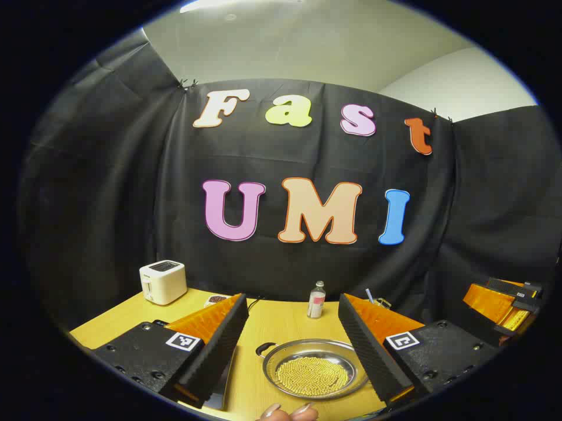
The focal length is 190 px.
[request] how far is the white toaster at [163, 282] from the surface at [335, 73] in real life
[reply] ~190.1 centimeters
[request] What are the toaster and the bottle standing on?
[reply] A yellowish wooden table
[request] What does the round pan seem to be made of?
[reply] It seems to be made of shiny metal.
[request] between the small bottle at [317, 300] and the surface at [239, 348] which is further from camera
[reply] the small bottle at [317, 300]
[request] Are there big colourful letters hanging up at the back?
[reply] Yes, there are.
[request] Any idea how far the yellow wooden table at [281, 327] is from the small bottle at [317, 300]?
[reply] ~17.9 centimeters
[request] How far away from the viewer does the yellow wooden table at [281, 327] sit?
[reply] ~54.6 centimeters
